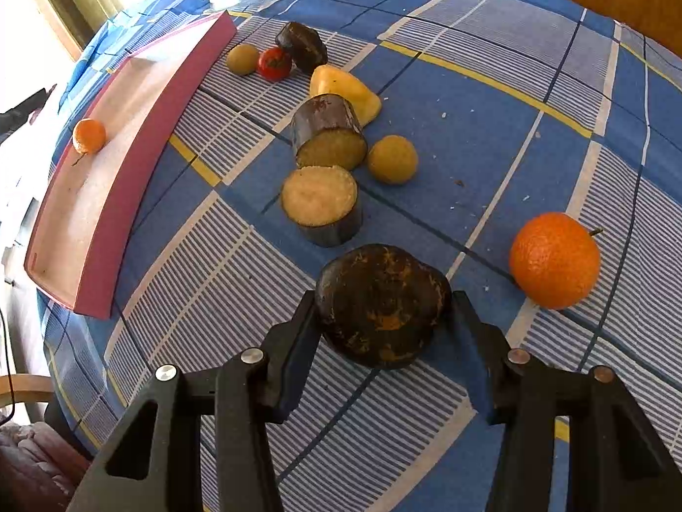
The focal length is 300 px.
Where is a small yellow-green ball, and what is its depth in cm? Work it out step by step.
Location: (392, 159)
Edge pixels: (375, 142), (411, 178)
Apparent span = sqrt((411 - 375)^2 + (178 - 142)^2) = 51 px
Actual span ≈ 2.4 cm
Depth = focal length * actual span / apparent span = 300 * 2.4 / 51 = 14.1 cm
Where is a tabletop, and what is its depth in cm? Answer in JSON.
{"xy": [612, 119], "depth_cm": 15.5}
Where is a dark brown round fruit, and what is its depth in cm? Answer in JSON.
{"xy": [384, 306], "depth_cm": 10.3}
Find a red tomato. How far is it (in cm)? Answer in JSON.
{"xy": [274, 64], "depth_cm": 18.3}
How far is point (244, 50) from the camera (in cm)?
19.2
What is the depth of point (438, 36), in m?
0.203
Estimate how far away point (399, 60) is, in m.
0.195
